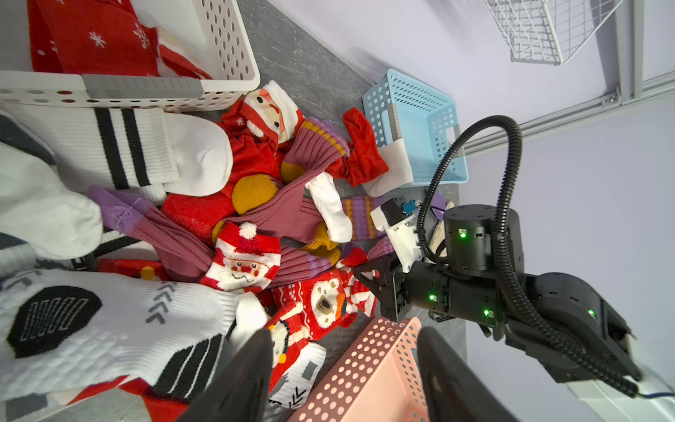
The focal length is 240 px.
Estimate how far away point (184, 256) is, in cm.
22.4
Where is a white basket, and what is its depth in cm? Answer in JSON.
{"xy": [207, 24], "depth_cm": 29.7}
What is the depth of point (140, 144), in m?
0.23
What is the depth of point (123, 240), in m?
0.23
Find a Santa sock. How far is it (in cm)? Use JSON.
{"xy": [244, 267], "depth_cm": 26.6}
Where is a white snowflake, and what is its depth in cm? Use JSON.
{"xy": [95, 36], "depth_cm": 21.2}
